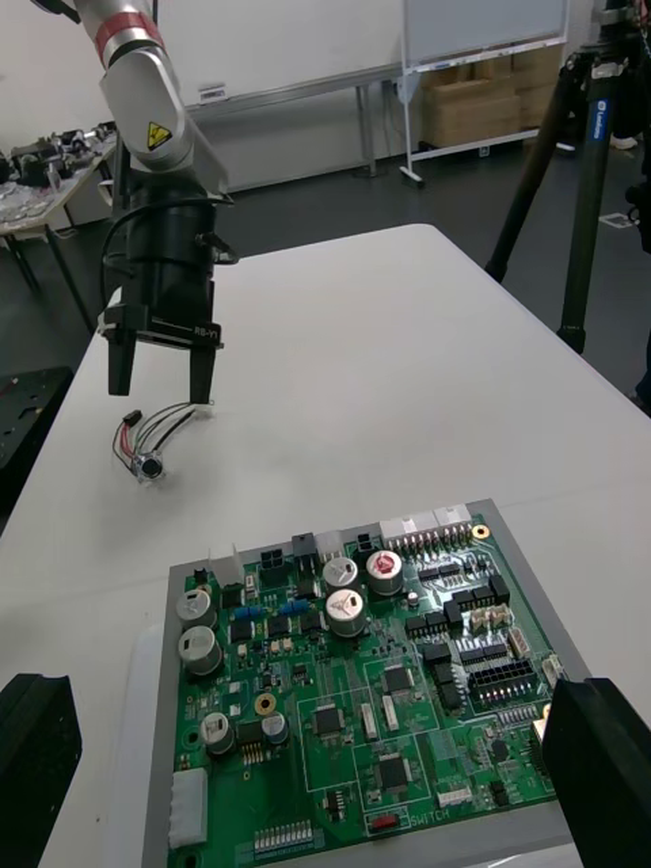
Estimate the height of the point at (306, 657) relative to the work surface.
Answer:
13.9 cm.
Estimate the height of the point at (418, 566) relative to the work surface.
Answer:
14.3 cm.
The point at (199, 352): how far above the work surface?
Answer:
13.6 cm.
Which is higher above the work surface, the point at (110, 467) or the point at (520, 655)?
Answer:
The point at (520, 655).
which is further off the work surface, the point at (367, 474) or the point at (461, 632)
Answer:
The point at (461, 632).
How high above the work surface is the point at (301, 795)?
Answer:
13.8 cm.
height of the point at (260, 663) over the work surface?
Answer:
14.0 cm.
